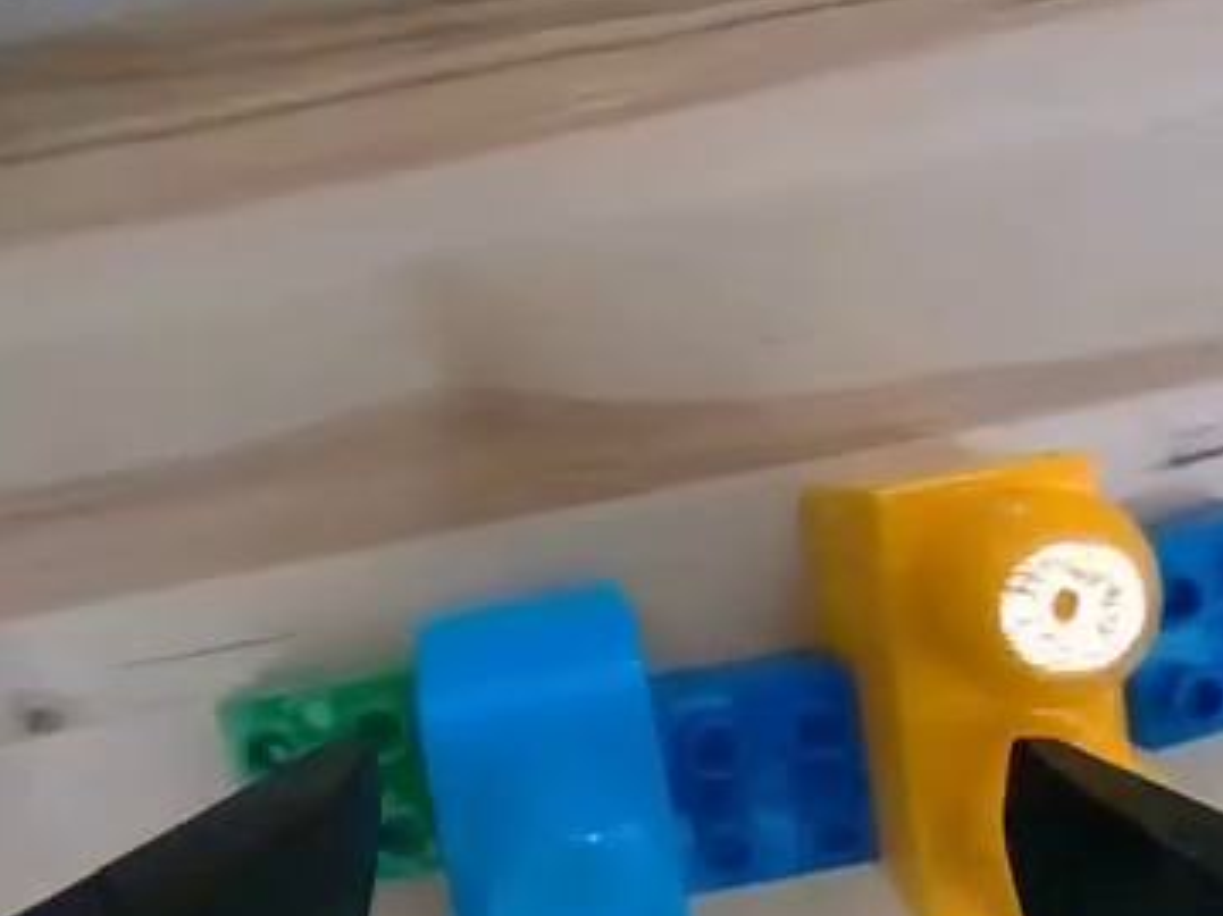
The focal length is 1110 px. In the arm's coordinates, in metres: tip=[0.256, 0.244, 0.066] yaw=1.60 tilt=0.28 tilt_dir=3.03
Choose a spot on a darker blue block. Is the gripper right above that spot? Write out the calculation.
Darker blue block: pixel (757, 764)
Where the gripper would land: (667, 719)
Gap right in the picture: about 0.016 m
Gap up in the picture: about -0.010 m
Picture right, in the arm's axes = (cos(yaw), sin(yaw)) = (cos(1.60), sin(1.60)) = (-0.029, 1.000)
Picture up, in the arm's axes = (-sin(yaw), cos(yaw)) = (-1.000, -0.029)
Move = gap right * picture right + gap up * picture up = 0.016 * (-0.029, 1.000) + (-0.010) * (-1.000, -0.029) = (0.010, 0.016) m
Target = tip + move = (0.256, 0.244) + (0.010, 0.016) = (0.266, 0.260) m
Distance to move = sqrt(0.010^2 + 0.016^2) = 0.019 m
Lined up (within 0.02 m)? 0.019 < 0.02, so yes
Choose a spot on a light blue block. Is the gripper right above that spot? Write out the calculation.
Light blue block: pixel (556, 798)
Where the gripper would land: (667, 719)
Gap right in the picture: about -0.015 m
Gap up in the picture: about -0.009 m
Picture right, in the arm's axes = (cos(yaw), sin(yaw)) = (cos(1.60), sin(1.60)) = (-0.029, 1.000)
Picture up, in the arm's axes = (-sin(yaw), cos(yaw)) = (-1.000, -0.029)
Move = gap right * picture right + gap up * picture up = -0.015 * (-0.029, 1.000) + (-0.009) * (-1.000, -0.029) = (0.009, -0.015) m
Target = tip + move = (0.256, 0.244) + (0.009, -0.015) = (0.265, 0.229) m
Distance to move = sqrt(0.009^2 + (-0.015)^2) = 0.017 m
Lined up (within 0.02 m)? 0.017 < 0.02, so yes
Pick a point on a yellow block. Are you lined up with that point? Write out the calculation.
Yellow block: pixel (955, 675)
Where the gripper would land: (667, 719)
Gap right in the picture: about 0.039 m
Gap up in the picture: about 0.006 m
Picture right, in the arm's axes = (cos(yaw), sin(yaw)) = (cos(1.60), sin(1.60)) = (-0.029, 1.000)
Picture up, in the arm's axes = (-sin(yaw), cos(yaw)) = (-1.000, -0.029)
Move = gap right * picture right + gap up * picture up = 0.039 * (-0.029, 1.000) + 0.006 * (-1.000, -0.029) = (-0.007, 0.039) m
Target = tip + move = (0.256, 0.244) + (-0.007, 0.039) = (0.249, 0.283) m
Distance to move = sqrt((-0.007)^2 + 0.039^2) = 0.040 m
Lined up (within 0.02 m)? 0.040 >= 0.02, so no
